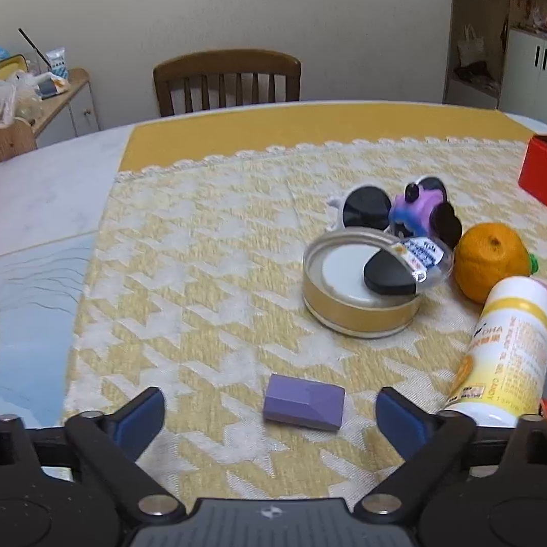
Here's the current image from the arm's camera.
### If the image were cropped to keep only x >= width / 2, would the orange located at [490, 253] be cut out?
no

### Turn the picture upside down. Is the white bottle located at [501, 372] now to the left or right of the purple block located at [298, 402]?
left

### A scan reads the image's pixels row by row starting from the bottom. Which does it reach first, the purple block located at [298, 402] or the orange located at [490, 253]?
the purple block

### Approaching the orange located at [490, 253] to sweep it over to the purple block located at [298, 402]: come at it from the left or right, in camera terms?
right

